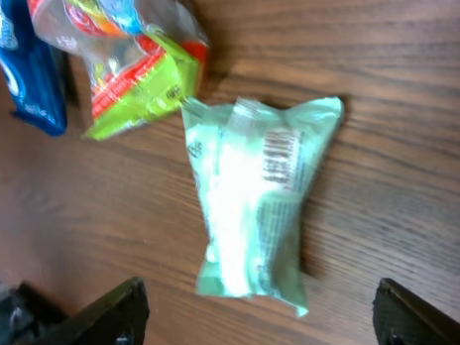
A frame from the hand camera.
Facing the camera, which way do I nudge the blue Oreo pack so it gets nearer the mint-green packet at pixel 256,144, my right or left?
left
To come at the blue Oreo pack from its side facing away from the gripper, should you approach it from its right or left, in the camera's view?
left
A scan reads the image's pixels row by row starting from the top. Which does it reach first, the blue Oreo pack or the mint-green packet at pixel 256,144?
the blue Oreo pack
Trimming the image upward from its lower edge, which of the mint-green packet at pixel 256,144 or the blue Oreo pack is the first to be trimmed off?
the mint-green packet
